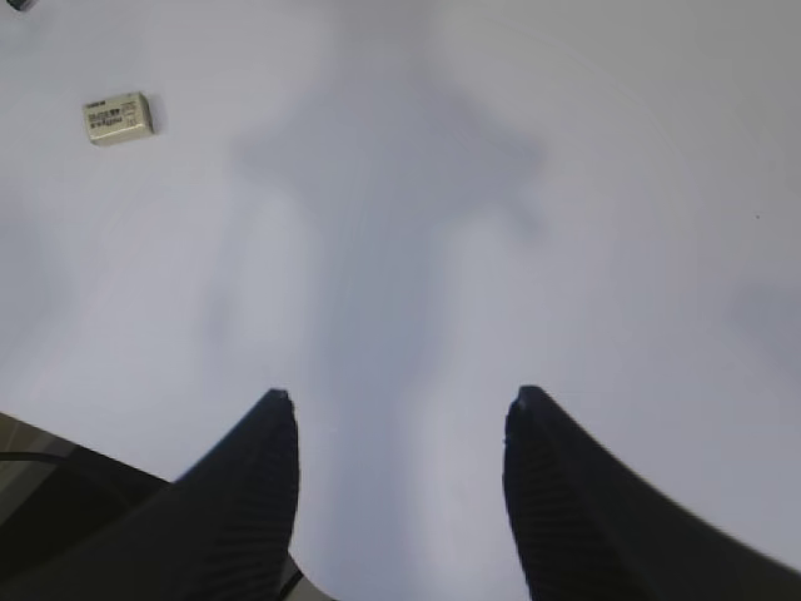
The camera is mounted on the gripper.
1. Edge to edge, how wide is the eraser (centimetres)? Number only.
2.4
